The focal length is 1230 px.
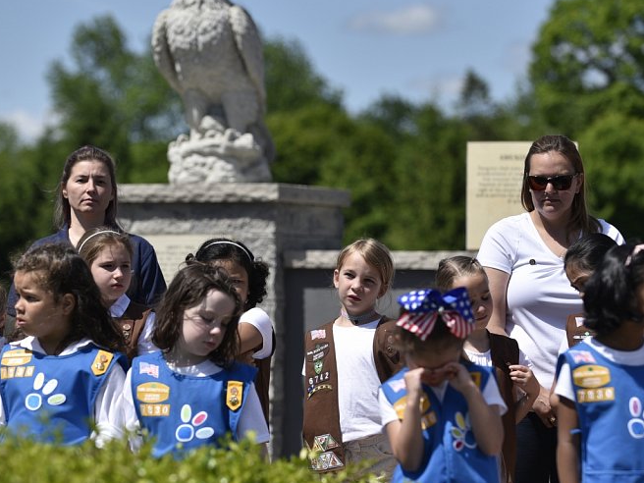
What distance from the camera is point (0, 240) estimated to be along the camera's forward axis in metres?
44.5

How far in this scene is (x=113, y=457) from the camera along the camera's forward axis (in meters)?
3.72

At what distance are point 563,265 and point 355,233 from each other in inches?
1426

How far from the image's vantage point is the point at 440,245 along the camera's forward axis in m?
35.1

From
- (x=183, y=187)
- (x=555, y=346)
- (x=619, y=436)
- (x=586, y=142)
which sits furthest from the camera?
(x=586, y=142)

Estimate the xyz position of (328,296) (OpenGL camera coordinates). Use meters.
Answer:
(0.05, -0.43, -9.55)

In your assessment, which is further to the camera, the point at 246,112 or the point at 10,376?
the point at 246,112

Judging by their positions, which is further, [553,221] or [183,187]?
[183,187]

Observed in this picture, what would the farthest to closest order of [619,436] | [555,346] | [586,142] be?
[586,142] > [555,346] > [619,436]

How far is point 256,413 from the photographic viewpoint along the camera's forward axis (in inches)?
185

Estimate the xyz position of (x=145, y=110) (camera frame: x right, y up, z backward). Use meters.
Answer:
(-9.02, 6.71, -62.88)

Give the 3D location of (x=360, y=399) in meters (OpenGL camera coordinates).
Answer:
(0.17, -0.70, -5.43)

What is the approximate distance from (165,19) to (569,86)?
95.9ft

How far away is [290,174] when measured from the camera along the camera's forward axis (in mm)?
45671

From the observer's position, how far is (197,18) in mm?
10149

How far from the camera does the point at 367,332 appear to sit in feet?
18.1

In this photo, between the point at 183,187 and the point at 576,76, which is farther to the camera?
the point at 576,76

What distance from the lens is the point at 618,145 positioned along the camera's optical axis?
34.3 m

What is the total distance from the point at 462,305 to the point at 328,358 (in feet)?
4.49

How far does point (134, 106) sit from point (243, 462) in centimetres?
6016

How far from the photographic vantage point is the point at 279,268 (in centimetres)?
968

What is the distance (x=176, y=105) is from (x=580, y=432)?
193 ft

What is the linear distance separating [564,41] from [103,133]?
25116 millimetres
